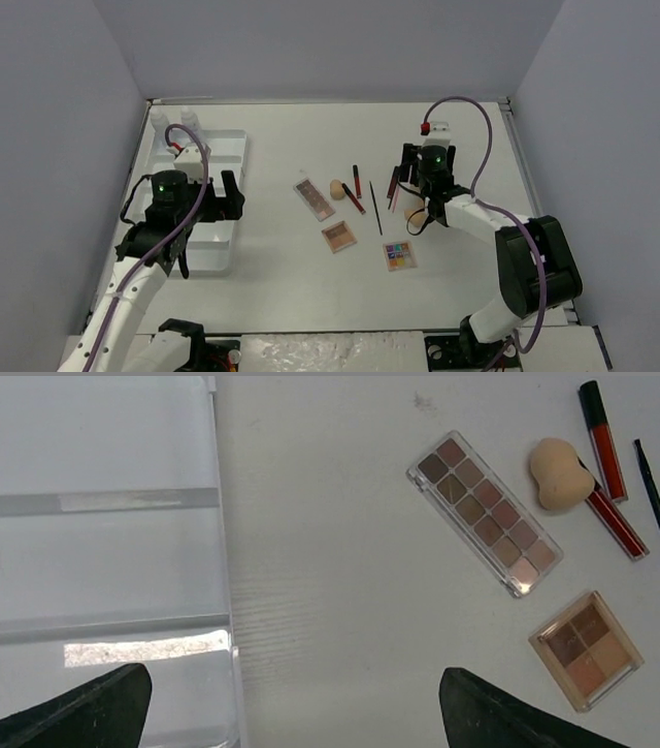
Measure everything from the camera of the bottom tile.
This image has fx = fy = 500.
fingertip proximity winner the red lip tube near (603,423) vs the square brown-toned palette near (586,649) - the square brown-toned palette
the long neutral palette near (486,512) sideways correction - right: 134 millimetres
the white tray near (65,573) side-to-side offset from the gripper axis - left: 151 millimetres
